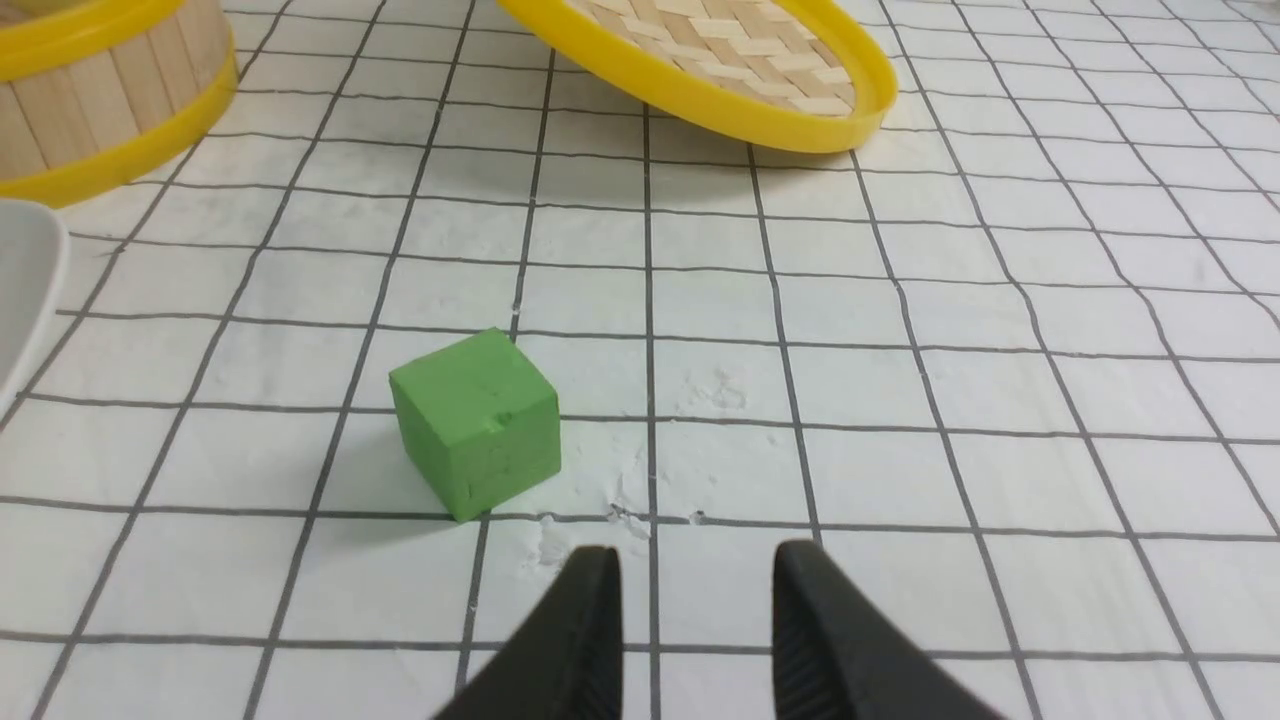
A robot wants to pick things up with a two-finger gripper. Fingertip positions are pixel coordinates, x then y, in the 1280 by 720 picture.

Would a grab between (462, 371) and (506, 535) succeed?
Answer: Yes

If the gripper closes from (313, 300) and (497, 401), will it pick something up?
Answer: No

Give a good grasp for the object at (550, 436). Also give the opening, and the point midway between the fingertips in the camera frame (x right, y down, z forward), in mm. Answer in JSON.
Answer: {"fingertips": [[388, 489], [564, 407]], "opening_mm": 58, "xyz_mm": [-53, 21, 268]}

